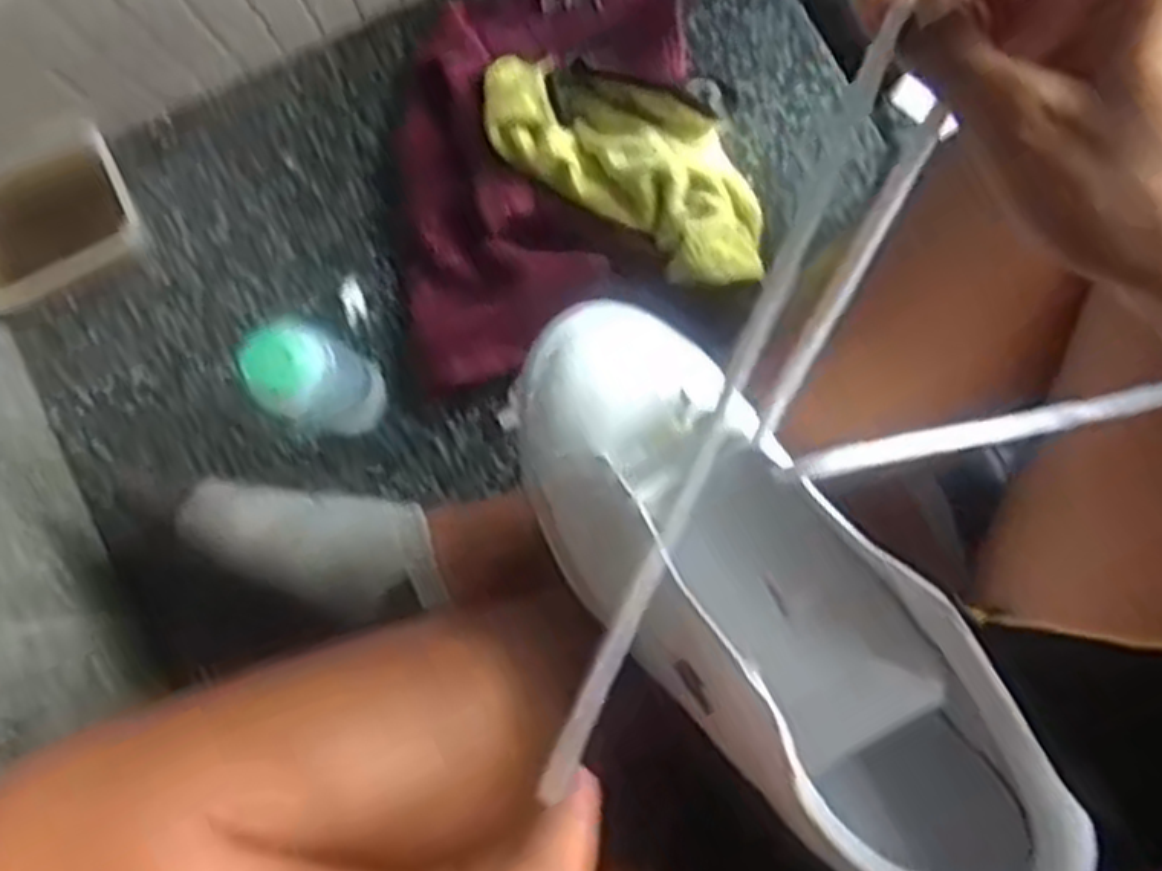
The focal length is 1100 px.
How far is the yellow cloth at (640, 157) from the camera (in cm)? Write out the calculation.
Endpoints: (486, 72), (765, 270)
True size ≈ 19.1 cm
Apparent size = sqrt((765 - 486)^2 + (270 - 72)^2) = 342 px
Depth = focal length * true size / apparent size = 1100 * 19.1 / 342 = 61.4 cm
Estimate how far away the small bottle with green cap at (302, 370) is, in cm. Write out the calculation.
Endpoints: (242, 338), (377, 423)
True size ≈ 8.1 cm
Apparent size = sqrt((377 - 242)^2 + (423 - 338)^2) = 160 px
Depth = focal length * true size / apparent size = 1100 * 8.1 / 160 = 55.7 cm
